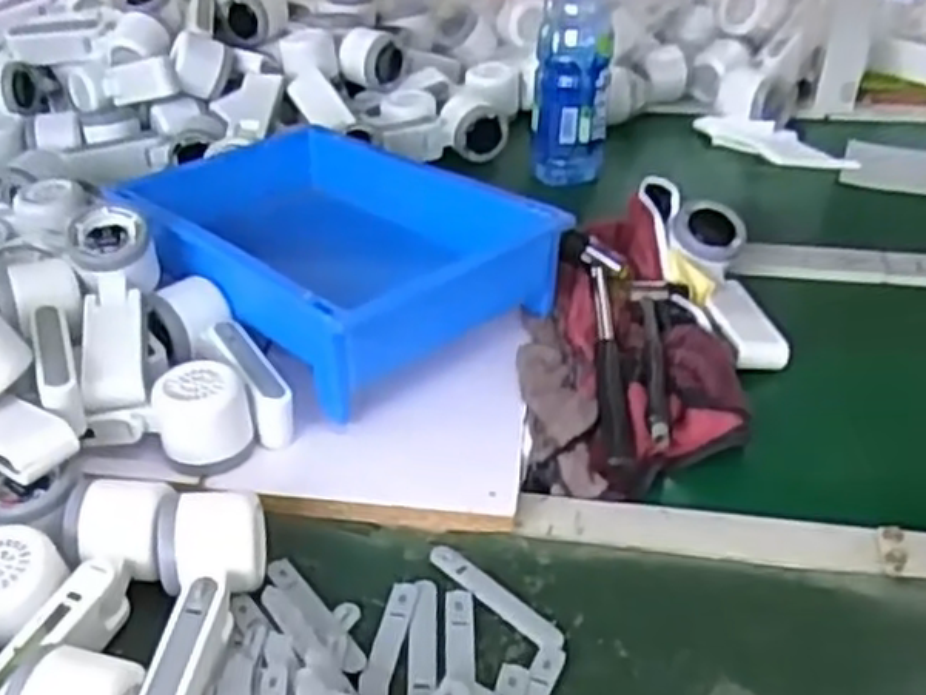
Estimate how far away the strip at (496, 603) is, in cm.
57.8
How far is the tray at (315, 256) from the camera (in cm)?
78.0
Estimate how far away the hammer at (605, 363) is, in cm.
72.3
